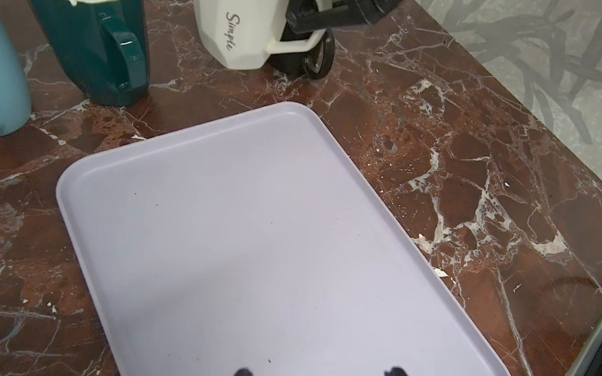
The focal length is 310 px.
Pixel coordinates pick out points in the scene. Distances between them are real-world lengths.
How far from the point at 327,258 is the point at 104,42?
261 mm

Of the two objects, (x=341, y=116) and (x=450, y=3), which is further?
(x=450, y=3)

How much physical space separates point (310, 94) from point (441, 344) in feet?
1.059

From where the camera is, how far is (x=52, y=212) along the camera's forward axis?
277mm

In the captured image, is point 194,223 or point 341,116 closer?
point 194,223

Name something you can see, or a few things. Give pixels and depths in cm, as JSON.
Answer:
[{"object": "mug", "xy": [243, 3], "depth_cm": 27.1}]

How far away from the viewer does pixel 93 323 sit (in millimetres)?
239

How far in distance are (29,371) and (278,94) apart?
13.55 inches

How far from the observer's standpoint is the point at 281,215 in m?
0.319

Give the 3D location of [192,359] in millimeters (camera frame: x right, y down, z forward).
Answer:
(-82, 123, 236)

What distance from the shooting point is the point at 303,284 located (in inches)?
11.24

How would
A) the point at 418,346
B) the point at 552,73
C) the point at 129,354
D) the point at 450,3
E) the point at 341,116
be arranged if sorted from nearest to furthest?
1. the point at 129,354
2. the point at 418,346
3. the point at 341,116
4. the point at 552,73
5. the point at 450,3

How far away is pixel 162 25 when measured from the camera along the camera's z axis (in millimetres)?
438

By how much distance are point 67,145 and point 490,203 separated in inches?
19.12

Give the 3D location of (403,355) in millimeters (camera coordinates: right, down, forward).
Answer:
(93, 142, 268)

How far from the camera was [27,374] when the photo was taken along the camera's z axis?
0.707 ft

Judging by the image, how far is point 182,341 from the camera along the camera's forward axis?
24.2cm

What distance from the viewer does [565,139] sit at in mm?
578
